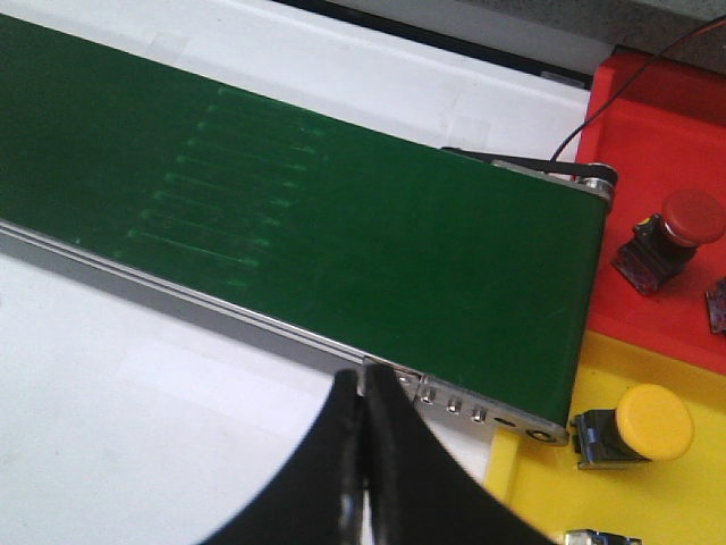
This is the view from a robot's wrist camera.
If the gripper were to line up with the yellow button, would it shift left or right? right
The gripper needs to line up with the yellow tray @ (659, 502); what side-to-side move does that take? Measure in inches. right by 6.9
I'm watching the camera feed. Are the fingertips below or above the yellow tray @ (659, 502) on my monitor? above
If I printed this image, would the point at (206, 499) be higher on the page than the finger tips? no
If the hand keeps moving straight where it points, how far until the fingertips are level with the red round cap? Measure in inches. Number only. 8.6
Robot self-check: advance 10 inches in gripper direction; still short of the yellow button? no
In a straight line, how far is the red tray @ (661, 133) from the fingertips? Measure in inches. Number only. 17.3
